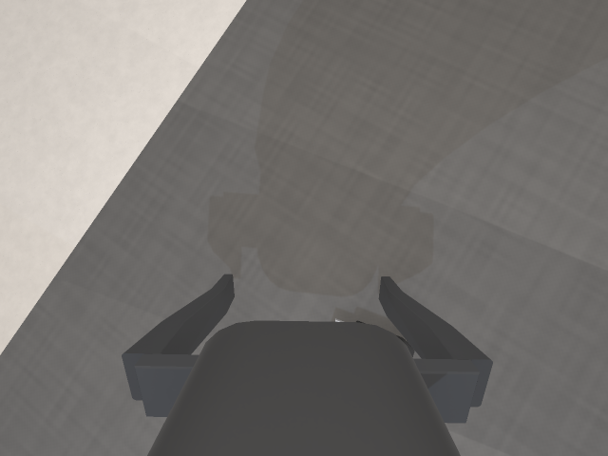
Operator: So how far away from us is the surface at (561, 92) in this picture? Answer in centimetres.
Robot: 16.2 cm
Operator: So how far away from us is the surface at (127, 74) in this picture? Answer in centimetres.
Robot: 126.4 cm
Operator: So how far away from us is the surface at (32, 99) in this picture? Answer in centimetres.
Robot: 130.5 cm
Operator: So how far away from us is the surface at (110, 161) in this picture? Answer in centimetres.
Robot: 121.1 cm
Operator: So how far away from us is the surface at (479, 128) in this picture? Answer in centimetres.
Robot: 16.4 cm
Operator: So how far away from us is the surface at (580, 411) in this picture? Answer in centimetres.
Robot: 13.9 cm
